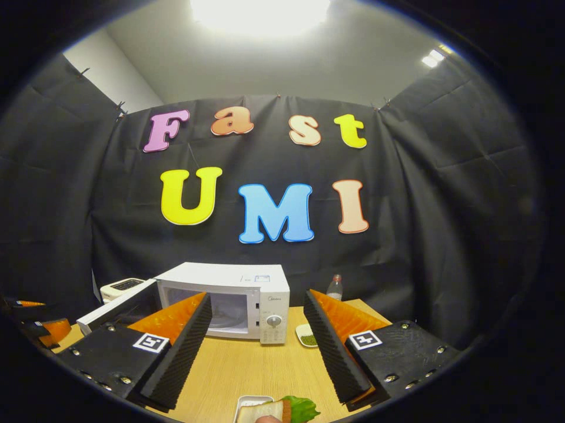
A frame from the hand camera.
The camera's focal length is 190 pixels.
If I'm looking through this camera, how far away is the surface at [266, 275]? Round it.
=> 23 in
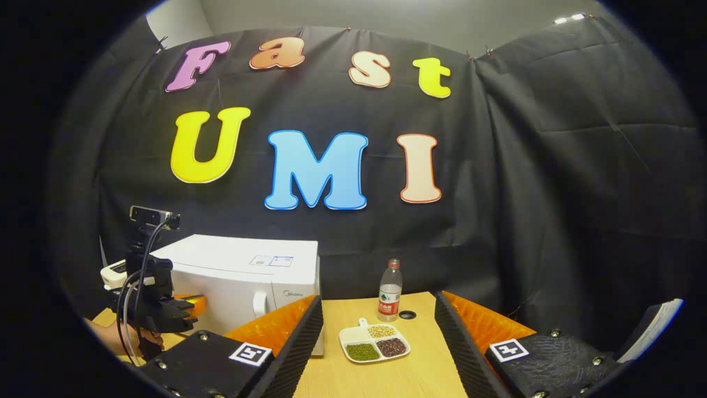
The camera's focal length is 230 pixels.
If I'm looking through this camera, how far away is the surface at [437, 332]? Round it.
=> 18 in
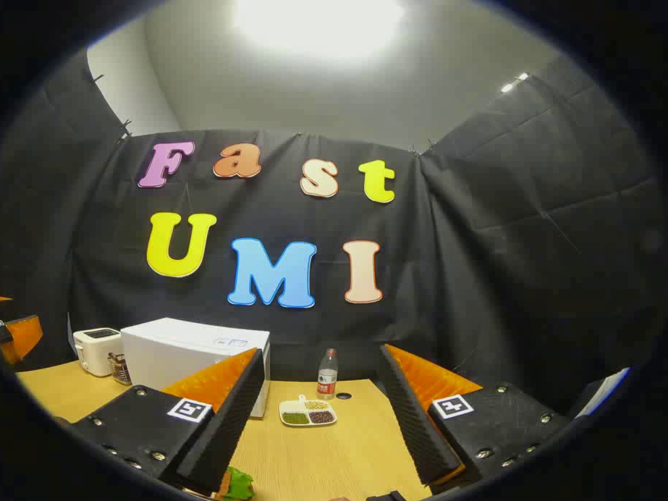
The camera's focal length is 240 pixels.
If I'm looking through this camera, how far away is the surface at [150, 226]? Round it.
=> 31 in
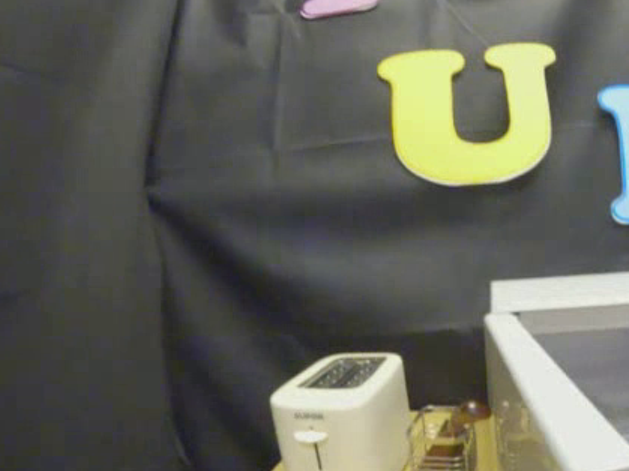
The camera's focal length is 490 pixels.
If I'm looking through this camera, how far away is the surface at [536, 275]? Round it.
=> 31 in
